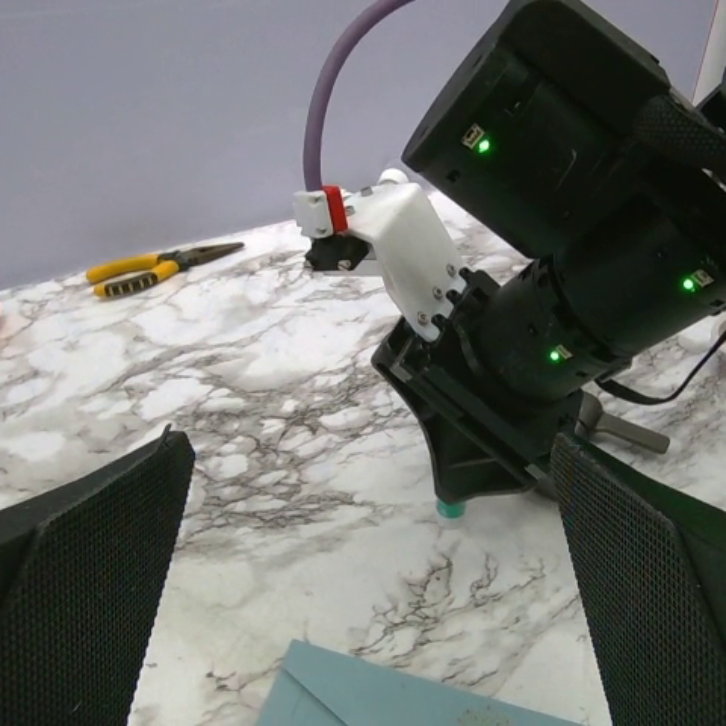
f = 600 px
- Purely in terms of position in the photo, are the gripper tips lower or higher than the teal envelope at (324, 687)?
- Higher.
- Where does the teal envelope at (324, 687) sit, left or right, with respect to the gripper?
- Left.
